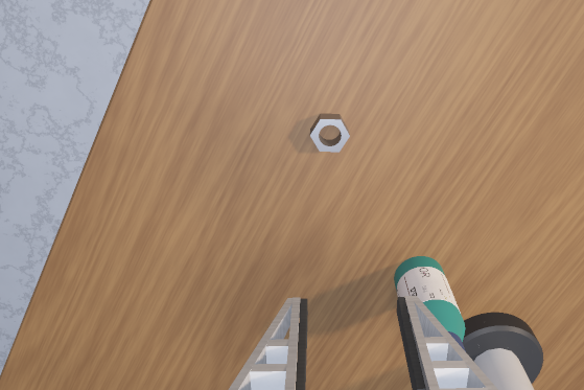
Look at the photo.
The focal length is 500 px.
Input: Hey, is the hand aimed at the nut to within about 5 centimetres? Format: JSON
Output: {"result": true}
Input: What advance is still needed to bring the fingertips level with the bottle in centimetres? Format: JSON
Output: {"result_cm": 17.1}
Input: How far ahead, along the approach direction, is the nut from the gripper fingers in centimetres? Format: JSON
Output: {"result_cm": 21.1}
